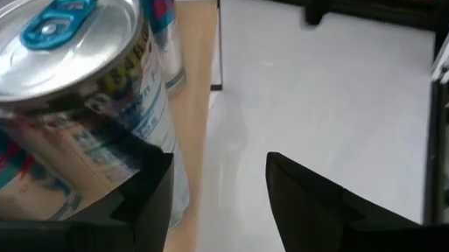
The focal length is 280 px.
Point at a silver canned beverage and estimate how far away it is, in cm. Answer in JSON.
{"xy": [52, 64], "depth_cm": 7.0}
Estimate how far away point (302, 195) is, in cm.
7.5
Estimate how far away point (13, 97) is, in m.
0.06
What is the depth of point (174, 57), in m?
0.21
